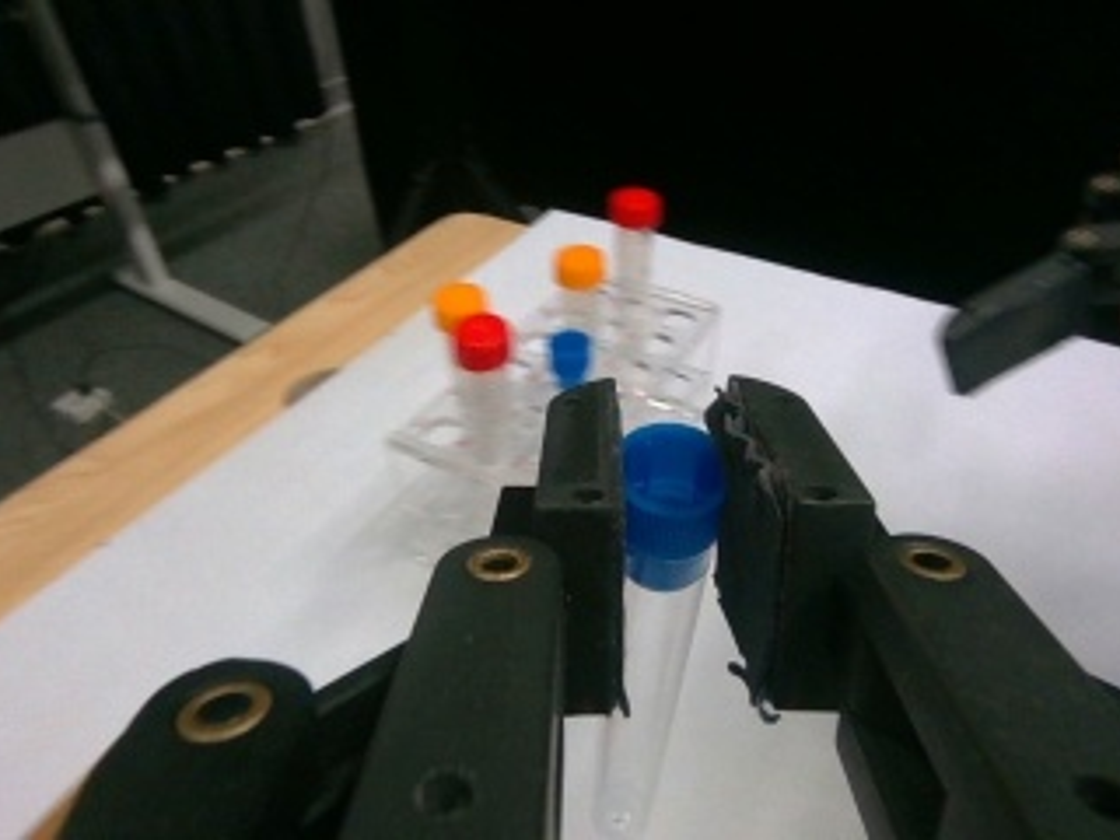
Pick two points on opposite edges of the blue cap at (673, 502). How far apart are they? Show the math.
Actual size ≈ 2.1 cm
Opposite edges: (673, 425), (673, 589)
Size in pixels = 589 - 425 = 164 px
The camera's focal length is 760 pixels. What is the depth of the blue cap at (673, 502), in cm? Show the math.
Depth = focal length × actual size / size in pixels = 760 × 2.1 / 164 = 9.7 cm
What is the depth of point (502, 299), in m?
0.516
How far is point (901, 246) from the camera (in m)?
1.000
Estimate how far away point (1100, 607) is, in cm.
32.2
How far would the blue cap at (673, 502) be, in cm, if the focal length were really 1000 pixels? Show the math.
Depth = focal length × actual size / size in pixels = 1000 × 2.1 / 164 = 12.8 cm
